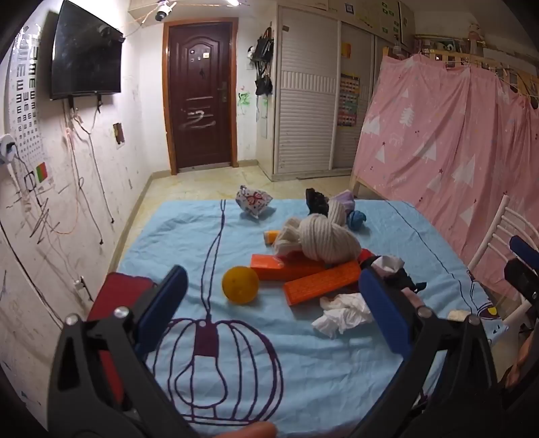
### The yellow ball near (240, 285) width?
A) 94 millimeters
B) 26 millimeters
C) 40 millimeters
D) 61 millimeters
C

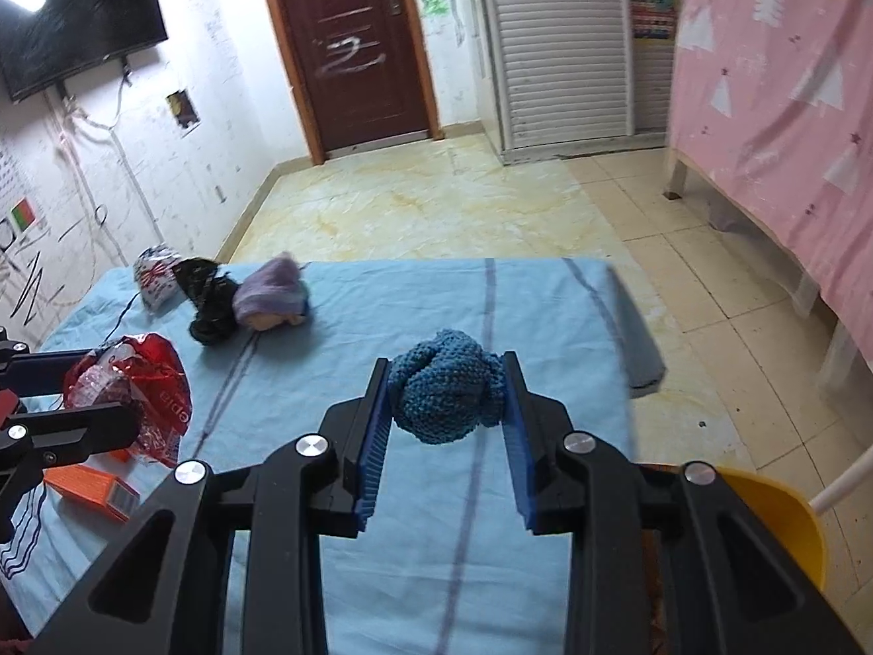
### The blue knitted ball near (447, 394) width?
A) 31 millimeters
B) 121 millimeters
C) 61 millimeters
A

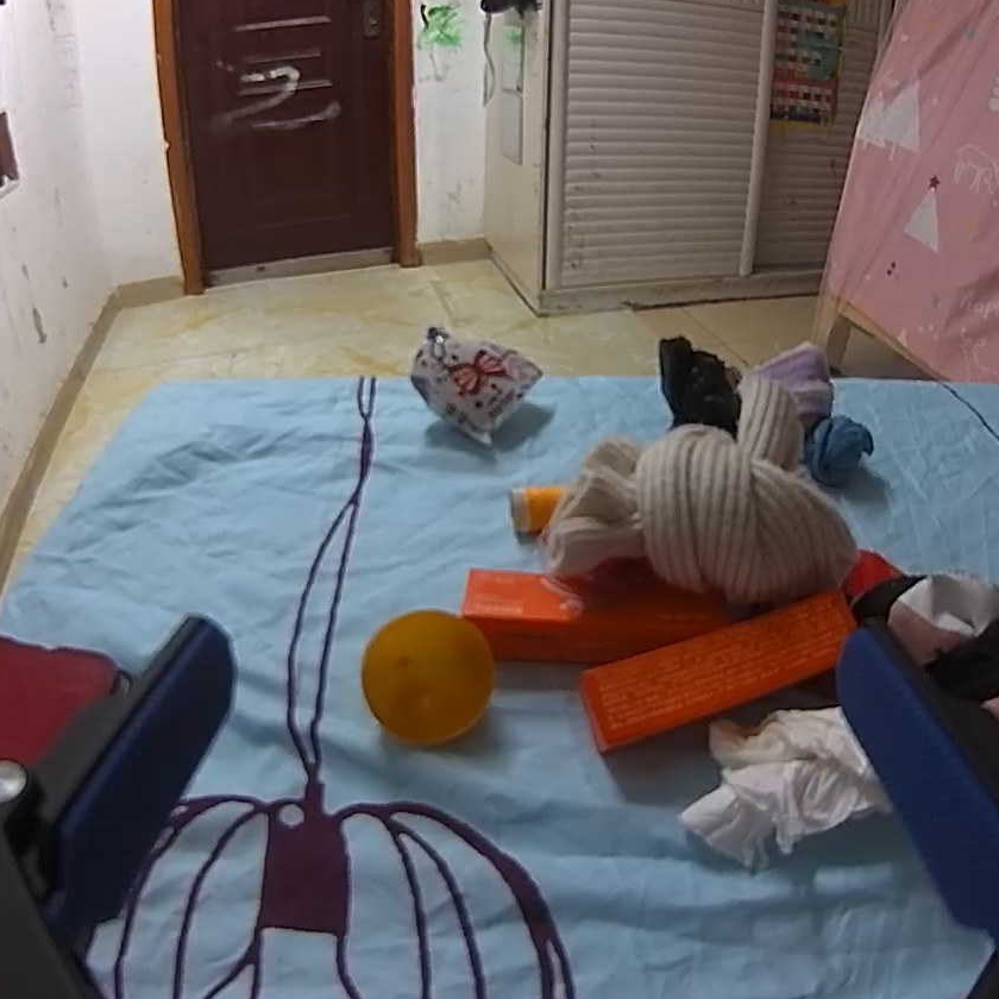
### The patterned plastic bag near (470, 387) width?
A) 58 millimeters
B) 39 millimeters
A

